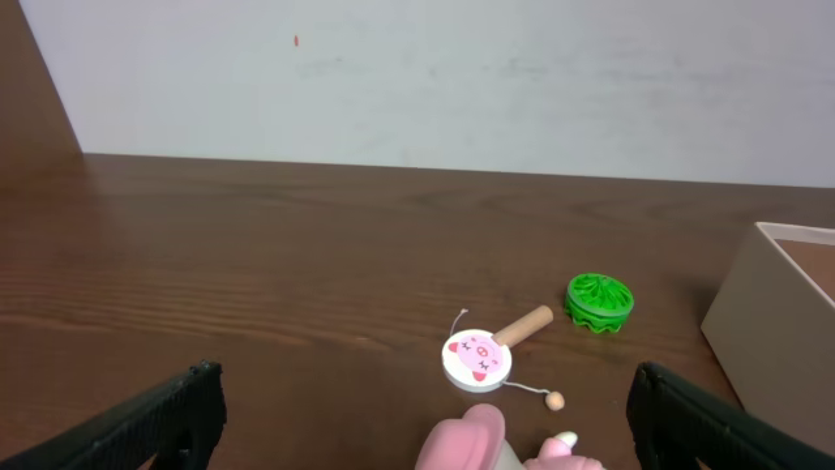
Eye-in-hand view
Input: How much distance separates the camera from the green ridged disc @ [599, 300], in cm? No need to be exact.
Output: 34 cm
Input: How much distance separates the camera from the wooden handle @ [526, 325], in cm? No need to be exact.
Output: 33 cm
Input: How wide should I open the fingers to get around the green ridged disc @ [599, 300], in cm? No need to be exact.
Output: 5 cm
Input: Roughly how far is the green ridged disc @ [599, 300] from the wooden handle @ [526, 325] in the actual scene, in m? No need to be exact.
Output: 0.06 m
